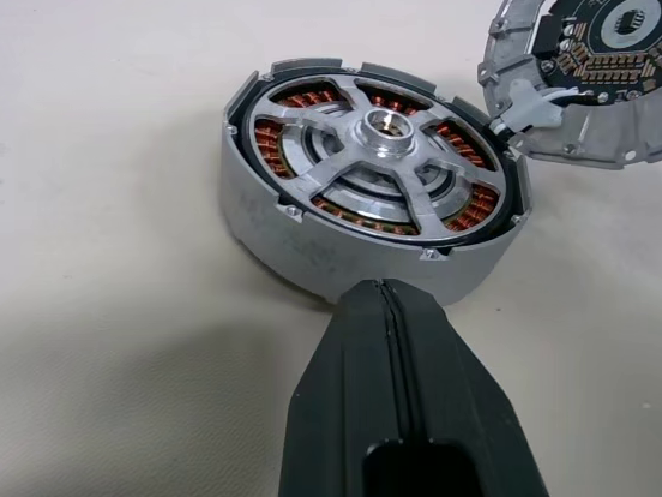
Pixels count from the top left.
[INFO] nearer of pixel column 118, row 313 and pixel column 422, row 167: pixel column 118, row 313
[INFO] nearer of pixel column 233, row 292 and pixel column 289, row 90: pixel column 233, row 292
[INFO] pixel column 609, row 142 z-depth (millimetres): 138
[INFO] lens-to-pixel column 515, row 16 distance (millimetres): 155
